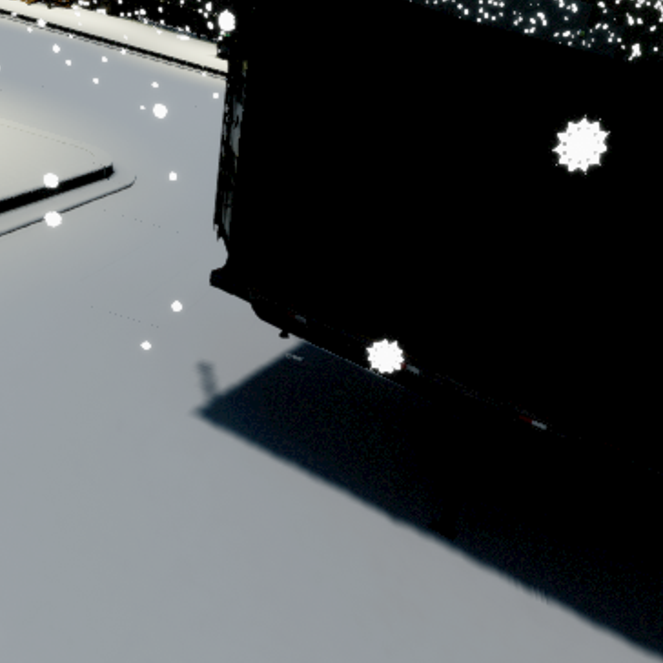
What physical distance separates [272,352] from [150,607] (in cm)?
371

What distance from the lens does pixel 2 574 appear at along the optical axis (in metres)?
3.73

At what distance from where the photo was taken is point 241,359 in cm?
675

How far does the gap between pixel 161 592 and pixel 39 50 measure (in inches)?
919

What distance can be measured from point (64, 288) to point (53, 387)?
214 centimetres

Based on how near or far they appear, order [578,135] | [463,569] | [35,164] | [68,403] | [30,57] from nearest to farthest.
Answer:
[578,135] < [463,569] < [68,403] < [35,164] < [30,57]

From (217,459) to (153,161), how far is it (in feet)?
31.7

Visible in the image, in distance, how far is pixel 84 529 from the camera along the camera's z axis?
13.7 ft

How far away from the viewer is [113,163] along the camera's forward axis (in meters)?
12.1

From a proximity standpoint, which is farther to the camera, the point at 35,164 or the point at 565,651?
the point at 35,164

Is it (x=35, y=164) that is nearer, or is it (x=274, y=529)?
(x=274, y=529)

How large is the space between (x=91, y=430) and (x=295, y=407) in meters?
2.00

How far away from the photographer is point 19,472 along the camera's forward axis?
456cm

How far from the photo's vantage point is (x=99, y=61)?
23048mm

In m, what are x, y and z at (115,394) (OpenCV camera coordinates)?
(-2.09, 0.65, 5.70)

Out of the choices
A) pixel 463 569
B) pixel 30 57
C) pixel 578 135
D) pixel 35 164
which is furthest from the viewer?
pixel 30 57

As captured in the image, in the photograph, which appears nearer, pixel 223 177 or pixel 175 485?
pixel 175 485

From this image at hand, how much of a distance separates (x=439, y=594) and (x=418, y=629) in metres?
0.39

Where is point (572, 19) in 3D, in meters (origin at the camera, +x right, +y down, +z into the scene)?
(18.22, -22.94, 46.73)

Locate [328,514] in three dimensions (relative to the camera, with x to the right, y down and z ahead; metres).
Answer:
(-0.02, 1.59, 4.81)

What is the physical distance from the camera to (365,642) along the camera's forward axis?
3.77 m

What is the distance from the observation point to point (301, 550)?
4395 millimetres

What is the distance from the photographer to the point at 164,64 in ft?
85.3
